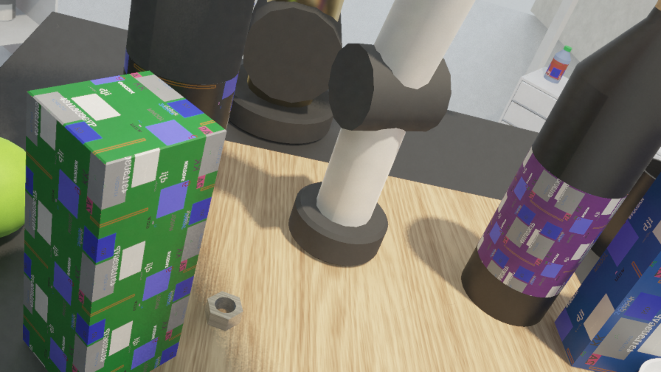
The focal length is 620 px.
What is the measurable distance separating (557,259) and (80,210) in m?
0.394

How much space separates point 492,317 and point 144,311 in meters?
0.337

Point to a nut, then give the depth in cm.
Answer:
(222, 317), 47.3 cm

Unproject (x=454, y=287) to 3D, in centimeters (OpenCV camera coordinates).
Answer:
(12.1, 9.9, 60.4)

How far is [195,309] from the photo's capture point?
1.604 ft

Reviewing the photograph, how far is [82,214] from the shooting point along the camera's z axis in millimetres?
317

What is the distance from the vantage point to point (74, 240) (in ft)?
1.085

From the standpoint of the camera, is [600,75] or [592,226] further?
[592,226]

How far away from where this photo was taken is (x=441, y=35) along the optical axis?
0.461 m

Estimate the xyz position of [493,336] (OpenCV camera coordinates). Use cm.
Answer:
(14.8, 13.6, 56.3)

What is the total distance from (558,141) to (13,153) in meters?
0.423

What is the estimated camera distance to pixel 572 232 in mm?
520

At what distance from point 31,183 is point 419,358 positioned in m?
0.328

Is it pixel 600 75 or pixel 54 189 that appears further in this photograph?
pixel 600 75

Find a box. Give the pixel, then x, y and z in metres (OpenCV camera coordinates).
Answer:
(113, 221), at (-0.110, 0.018, 0.314)

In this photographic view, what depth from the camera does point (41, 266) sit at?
1.209ft

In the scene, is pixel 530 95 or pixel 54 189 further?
pixel 530 95

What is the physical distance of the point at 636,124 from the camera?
46.2cm

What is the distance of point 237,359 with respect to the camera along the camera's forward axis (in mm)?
462
